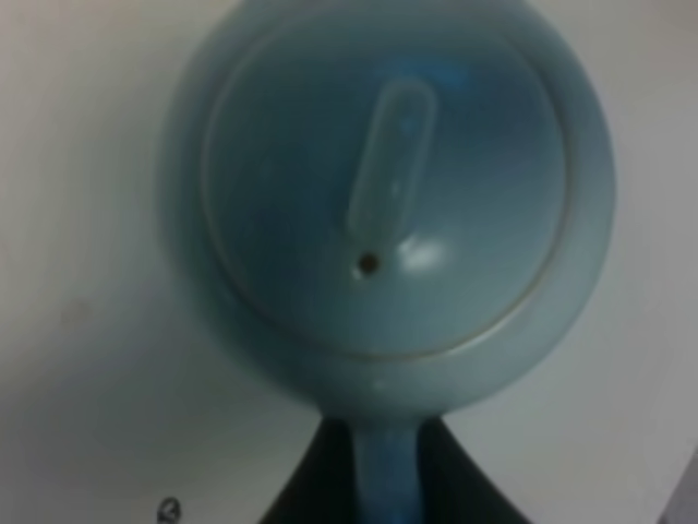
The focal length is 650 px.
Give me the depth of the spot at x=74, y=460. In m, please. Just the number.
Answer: 0.201
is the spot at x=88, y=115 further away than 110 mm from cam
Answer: Yep.
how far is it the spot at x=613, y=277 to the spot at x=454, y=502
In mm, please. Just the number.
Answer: 199
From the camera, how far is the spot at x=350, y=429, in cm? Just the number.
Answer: 11.0
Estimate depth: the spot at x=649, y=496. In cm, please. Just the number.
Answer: 32.9
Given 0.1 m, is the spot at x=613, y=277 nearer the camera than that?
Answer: Nope.
